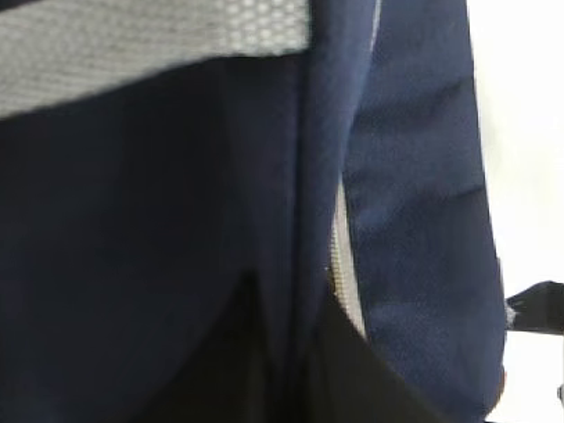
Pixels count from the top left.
Relative to point x=223, y=326, the lunch bag at x=104, y=266 is further back by 3.9 cm.
Point x=179, y=204 appears at a camera distance of 13.4 cm.
Behind point x=301, y=63, at a greater camera distance, sits point x=2, y=386, by 3.5 cm.
The scene depth at point x=344, y=39 is 10.1 cm.
The range from the camera to point x=173, y=142 is 13.2 cm.
Point x=2, y=386 lies at a distance from the lunch bag at x=104, y=266 of about 3.0 cm.
The vector from point x=223, y=326 to point x=344, y=39 has a length of 4.5 cm.
